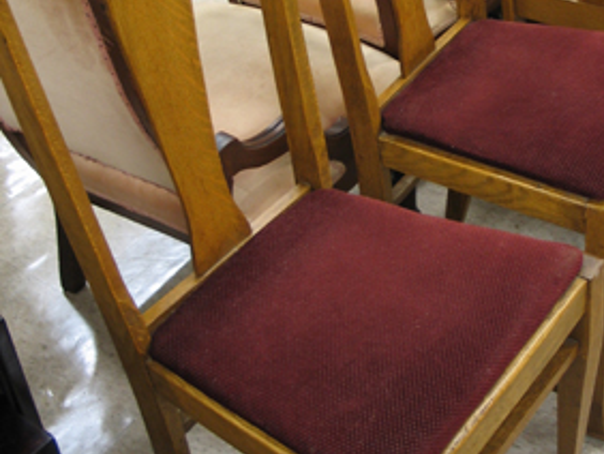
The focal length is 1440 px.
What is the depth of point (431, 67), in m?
1.781
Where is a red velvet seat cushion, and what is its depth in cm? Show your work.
Position in the image: (365, 333)
Edge pixels: (155, 358), (575, 277)
Apparent size = sqrt((575 - 155)^2 + (358 - 277)^2) = 428 px
Actual size: about 42.3 cm
Distance from the camera = focal length * actual size / apparent size = 1440 * 42.3 / 428 = 142.3 cm
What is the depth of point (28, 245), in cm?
215.0
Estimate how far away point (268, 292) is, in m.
1.473
